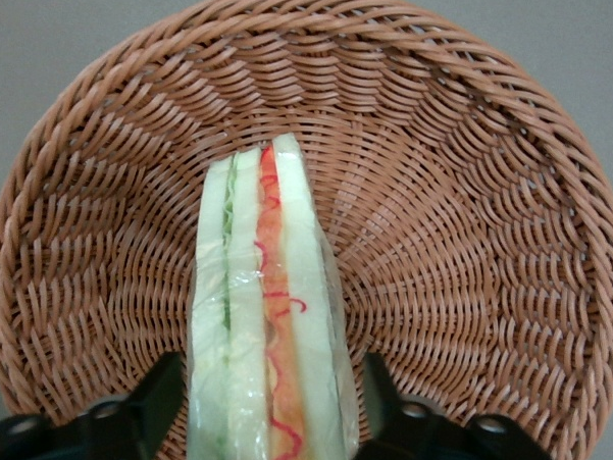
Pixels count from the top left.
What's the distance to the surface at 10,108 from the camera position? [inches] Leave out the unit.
8.7

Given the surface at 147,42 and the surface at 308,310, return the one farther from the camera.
surface at 147,42

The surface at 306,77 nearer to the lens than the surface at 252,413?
No.

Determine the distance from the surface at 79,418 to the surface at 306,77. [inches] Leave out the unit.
6.3

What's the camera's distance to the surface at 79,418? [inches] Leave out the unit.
4.3

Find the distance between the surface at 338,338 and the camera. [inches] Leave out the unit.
5.6

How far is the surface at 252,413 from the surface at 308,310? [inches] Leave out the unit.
1.5

